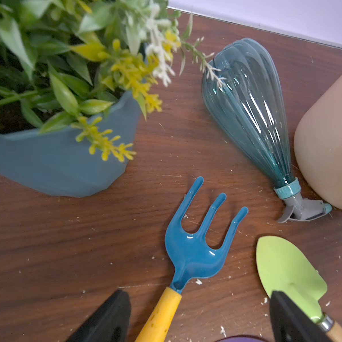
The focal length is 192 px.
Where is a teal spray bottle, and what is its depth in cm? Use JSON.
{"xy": [252, 118], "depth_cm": 22.9}
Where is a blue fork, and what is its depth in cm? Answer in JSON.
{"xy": [194, 251], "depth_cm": 20.5}
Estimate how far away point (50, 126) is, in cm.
8.5
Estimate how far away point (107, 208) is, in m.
0.20
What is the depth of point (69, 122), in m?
0.09
